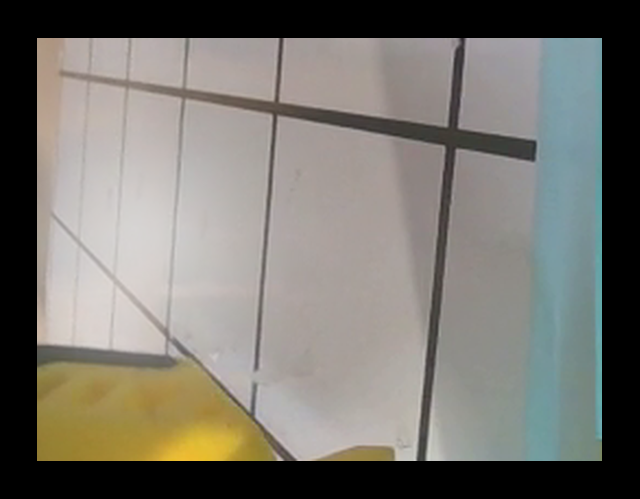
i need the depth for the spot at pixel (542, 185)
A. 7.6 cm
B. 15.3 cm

B. 15.3 cm

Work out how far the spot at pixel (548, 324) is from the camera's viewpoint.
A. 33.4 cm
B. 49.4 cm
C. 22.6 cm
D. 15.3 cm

D. 15.3 cm

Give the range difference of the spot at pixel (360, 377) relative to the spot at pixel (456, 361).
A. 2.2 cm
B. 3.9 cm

B. 3.9 cm

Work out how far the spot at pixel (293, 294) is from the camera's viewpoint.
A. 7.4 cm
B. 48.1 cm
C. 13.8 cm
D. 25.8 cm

D. 25.8 cm

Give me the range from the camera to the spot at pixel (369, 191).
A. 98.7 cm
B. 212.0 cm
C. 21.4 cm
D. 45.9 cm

C. 21.4 cm

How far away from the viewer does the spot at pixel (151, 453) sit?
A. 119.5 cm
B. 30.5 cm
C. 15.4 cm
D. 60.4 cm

C. 15.4 cm

